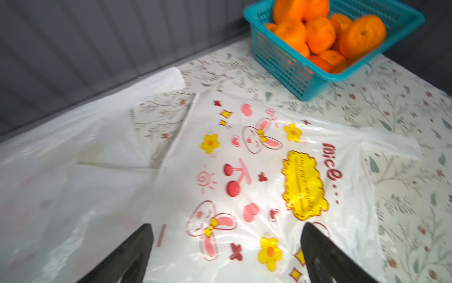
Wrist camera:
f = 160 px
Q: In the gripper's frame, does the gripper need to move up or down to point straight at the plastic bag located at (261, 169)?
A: To aim directly at the plastic bag located at (261, 169), the end effector must shift, in its own frame, down.
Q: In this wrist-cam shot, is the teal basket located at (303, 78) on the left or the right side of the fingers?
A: It's right for the teal basket located at (303, 78).
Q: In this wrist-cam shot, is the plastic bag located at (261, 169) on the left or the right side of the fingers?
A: It's right for the plastic bag located at (261, 169).
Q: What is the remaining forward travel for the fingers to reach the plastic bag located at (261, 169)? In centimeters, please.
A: Approximately 15.9 cm.
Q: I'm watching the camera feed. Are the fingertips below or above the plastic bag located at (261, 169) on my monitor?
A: In the frame, the fingertips are below the plastic bag located at (261, 169).
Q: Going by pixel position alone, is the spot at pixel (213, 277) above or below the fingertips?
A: In the picture, the spot at pixel (213, 277) is below the fingertips.
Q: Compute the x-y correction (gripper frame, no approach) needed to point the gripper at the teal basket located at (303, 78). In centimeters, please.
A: It's 16.1 cm right and 4.9 cm up in the gripper's frame.
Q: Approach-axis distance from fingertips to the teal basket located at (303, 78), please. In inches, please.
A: That'd be 11.2 in.
